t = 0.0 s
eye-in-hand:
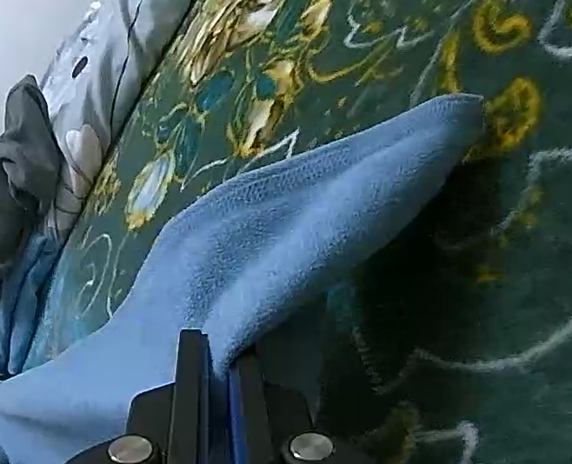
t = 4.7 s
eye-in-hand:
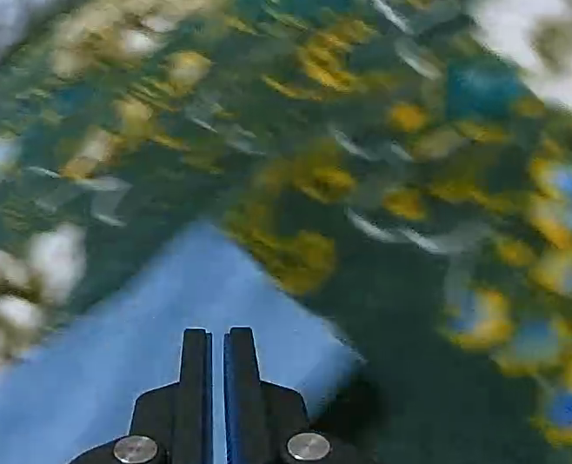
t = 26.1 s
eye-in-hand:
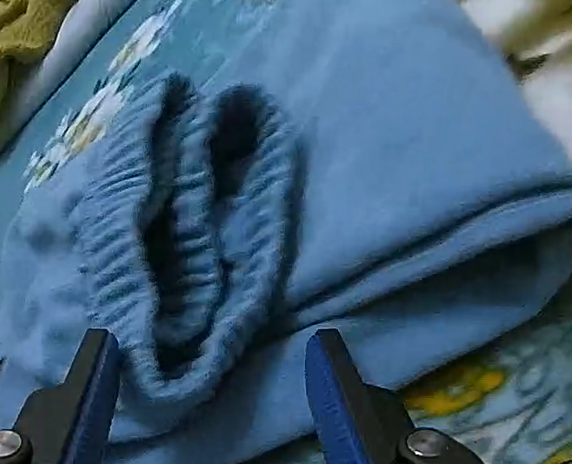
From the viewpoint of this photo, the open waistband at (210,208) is 14.2 centimetres away.
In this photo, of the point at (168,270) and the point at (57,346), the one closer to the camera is the point at (168,270).
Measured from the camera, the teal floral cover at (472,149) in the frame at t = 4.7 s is 18.2 centimetres away.
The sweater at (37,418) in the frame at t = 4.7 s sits 18.4 centimetres from the camera.
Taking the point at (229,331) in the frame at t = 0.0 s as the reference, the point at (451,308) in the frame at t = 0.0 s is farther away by 2.8 centimetres.
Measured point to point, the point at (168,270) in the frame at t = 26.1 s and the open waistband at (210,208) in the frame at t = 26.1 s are 2.0 centimetres apart.
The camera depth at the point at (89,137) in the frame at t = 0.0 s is 52.0 centimetres.
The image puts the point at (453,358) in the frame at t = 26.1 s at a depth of 11.3 centimetres.
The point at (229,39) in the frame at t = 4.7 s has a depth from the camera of 29.4 centimetres.
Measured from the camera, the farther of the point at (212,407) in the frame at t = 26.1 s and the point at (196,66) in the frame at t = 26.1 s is the point at (196,66) in the frame at t = 26.1 s.
